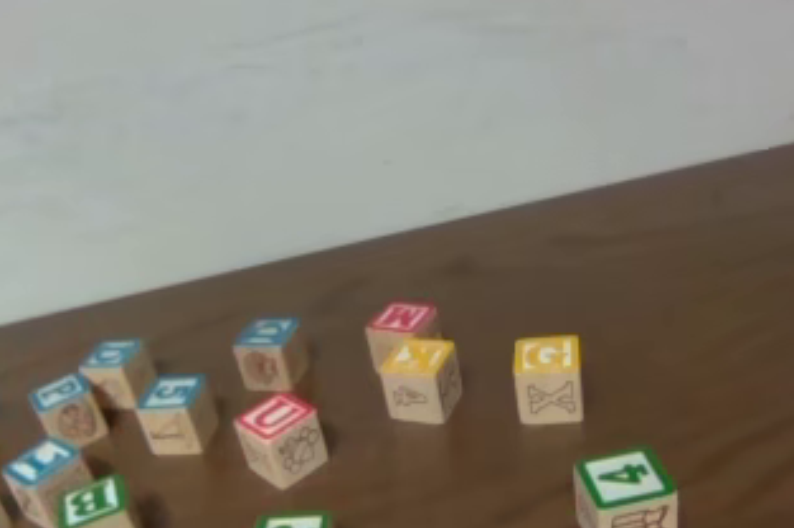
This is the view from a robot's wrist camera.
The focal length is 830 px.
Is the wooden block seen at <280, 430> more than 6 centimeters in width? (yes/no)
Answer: no
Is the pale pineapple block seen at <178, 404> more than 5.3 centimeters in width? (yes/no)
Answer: no
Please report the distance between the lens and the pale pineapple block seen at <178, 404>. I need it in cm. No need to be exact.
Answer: 42
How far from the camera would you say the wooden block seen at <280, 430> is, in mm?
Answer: 383
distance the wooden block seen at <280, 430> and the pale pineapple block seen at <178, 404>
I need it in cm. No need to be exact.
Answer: 7
